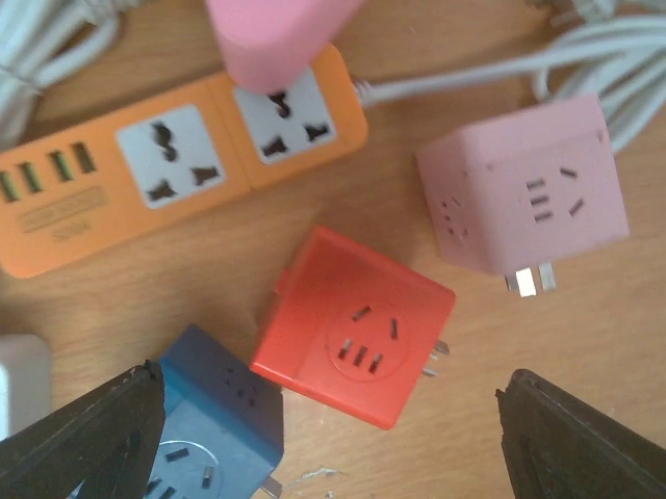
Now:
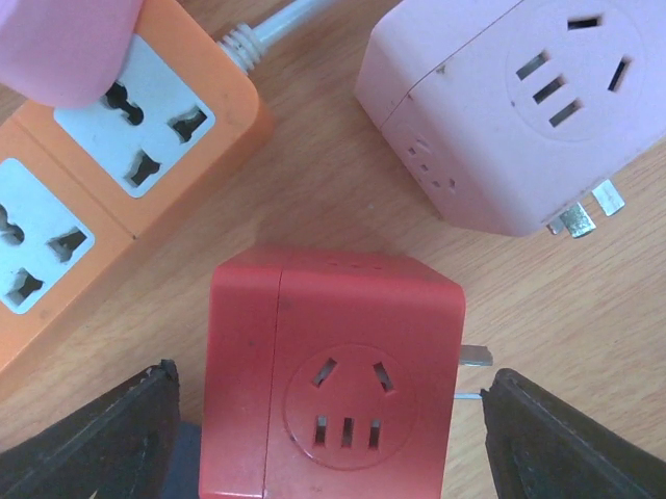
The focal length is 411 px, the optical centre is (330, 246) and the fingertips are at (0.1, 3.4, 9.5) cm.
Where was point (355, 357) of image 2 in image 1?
[383, 311]
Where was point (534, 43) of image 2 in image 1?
[540, 172]
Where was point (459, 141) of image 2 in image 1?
[484, 210]
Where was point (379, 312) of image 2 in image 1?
[406, 289]
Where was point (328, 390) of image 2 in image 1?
[359, 325]
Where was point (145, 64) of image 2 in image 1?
[306, 85]
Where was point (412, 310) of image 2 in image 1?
[425, 295]
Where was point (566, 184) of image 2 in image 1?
[531, 255]
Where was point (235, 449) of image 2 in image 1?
[288, 342]
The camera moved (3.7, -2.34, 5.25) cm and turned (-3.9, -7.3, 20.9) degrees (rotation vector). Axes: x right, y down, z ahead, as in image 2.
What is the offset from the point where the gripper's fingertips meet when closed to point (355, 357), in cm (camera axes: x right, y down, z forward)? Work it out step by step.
Same point in image 1: (383, 311)
Lens distortion: small
Corrected for the turn = (383, 311) rotated by (3.9, 7.3, -20.9) degrees = (451, 251)
Parallax in y = 251 - 357 = -106 px
Pixels from centre = 251 - 246 = 5 px
Depth = (focal length * move down - pixels from centre * move ahead) / parallax = (411 * (-2.34) - 5 * 5.25) / (-106) = (-961.74 - 26.25) / (-106) = -987.99 / (-106) = 9.3 cm
Right of the camera = (x - centre x) * depth / focal length = (355 - 330) * 9.3 / 411 = 0.6 cm
Down from the camera = (y - centre y) * depth / focal length = (357 - 246) * 9.3 / 411 = 2.5 cm
From the fingertips = (right, down, depth) - fingertips = (0.6, 2.5, 9.3) - (0.1, 3.4, 9.5) = (0.5, -0.9, -0.2) cm
Is that point where the fingertips would close? yes
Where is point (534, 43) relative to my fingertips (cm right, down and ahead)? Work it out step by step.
Same point in image 1: (540, 172)
Lens distortion: small
Corrected for the turn = (540, 172) rotated by (3.9, 7.3, -20.9) degrees = (564, 49)
Parallax in x = 564 - 534 = 30 px
Pixels from centre = 564 - 330 = 234 px
Depth = (focal length * move right - pixels from centre * move ahead) / parallax = (411 * 3.7 - 234 * 5.25) / 30 = (1520.7 - 1228.5) / 30 = 292.2 / 30 = 9.7 cm
Right of the camera ~ 4.9 cm
Down from the camera ~ -4.9 cm
From the fingertips = (right, down, depth) - fingertips = (4.9, -4.9, 9.7) - (0.1, 3.4, 9.5) = (4.8, -8.3, 0.2) cm
Is that point where the fingertips would close? no
